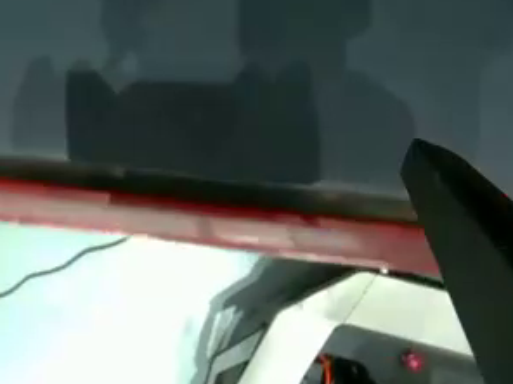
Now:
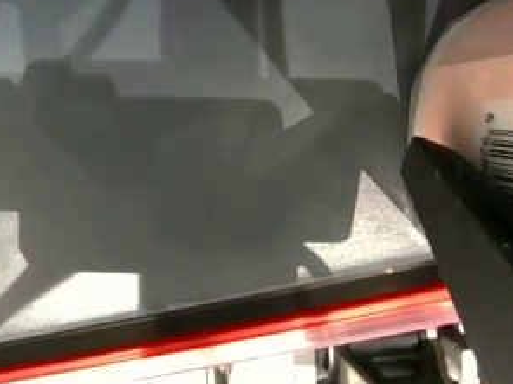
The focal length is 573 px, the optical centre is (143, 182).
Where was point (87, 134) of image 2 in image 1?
[411, 38]
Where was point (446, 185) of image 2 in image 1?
on the gripper
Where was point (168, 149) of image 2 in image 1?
[470, 69]
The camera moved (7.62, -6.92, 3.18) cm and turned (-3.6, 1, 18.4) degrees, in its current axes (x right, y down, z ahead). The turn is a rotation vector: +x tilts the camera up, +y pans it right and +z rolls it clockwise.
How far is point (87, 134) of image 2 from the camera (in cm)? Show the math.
Match in image 1: (411, 38)
Lens distortion: small
Corrected for the turn = (411, 38) rotated by (3.6, -1, -18.4) degrees = (339, -77)
Disparity in x = 339 - 87 = 252 px
Pixels from centre = 339 - 143 = 196 px
Depth = (focal length × move right - pixels from centre × move ahead) / disparity = (573 × 7.62 - 196 × 3.18) / 252 = (4366.26 - 623.28) / 252 = 3742.98 / 252 = 14.9 cm
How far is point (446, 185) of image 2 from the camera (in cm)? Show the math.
Match in image 1: it moves with the camera, so can't triangulate
Depth by eye ≈ 11.0 cm
